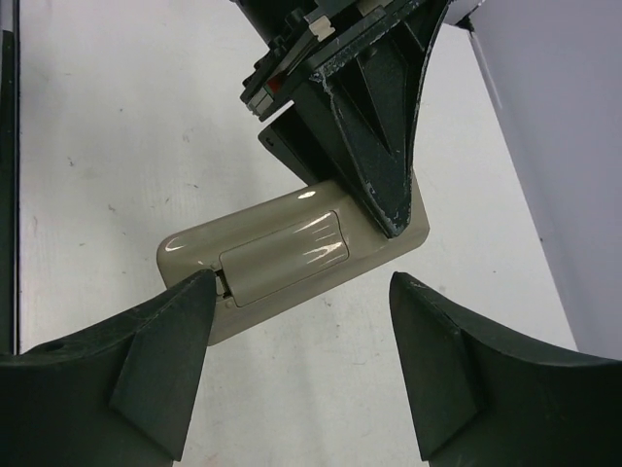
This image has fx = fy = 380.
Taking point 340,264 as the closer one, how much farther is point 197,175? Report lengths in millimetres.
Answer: 213
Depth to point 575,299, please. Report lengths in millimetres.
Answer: 616
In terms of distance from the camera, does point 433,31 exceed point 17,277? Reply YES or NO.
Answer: NO.
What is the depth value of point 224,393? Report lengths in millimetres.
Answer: 330
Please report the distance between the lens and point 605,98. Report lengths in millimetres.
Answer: 573
